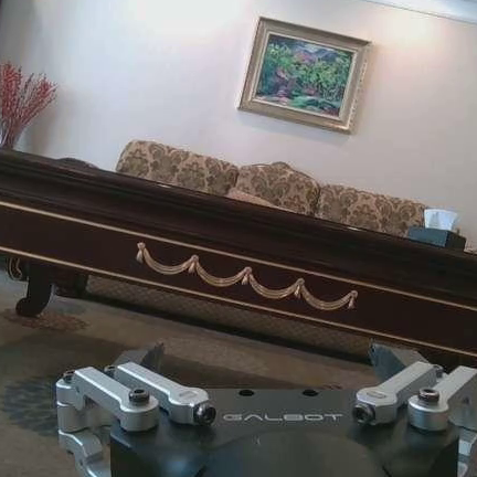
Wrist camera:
What would you say the width of the framed painting is? Use cm.
82
Report the depth value at the framed painting. Use cm.
304
